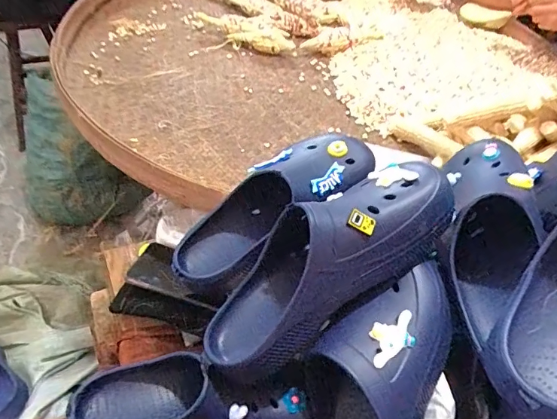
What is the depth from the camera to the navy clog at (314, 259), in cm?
43.9
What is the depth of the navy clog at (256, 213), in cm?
52.2
